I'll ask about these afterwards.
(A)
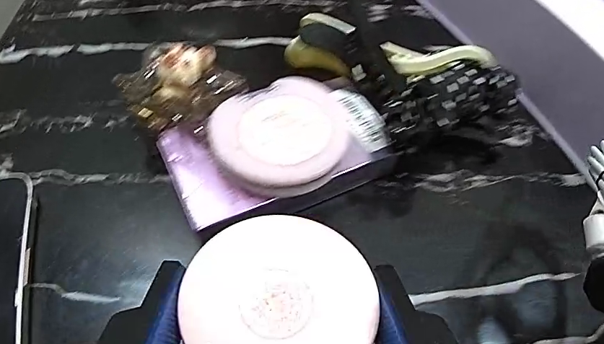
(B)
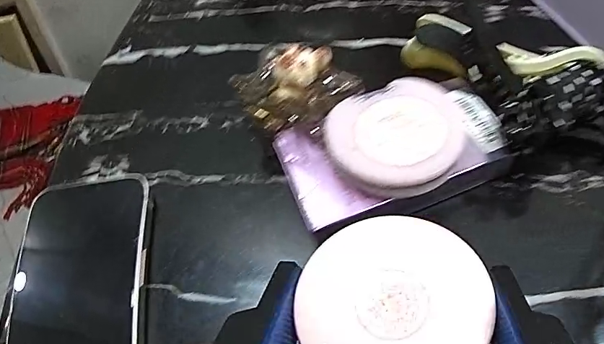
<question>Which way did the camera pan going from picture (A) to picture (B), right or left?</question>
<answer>left</answer>
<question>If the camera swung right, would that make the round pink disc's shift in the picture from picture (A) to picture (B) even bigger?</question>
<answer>no</answer>
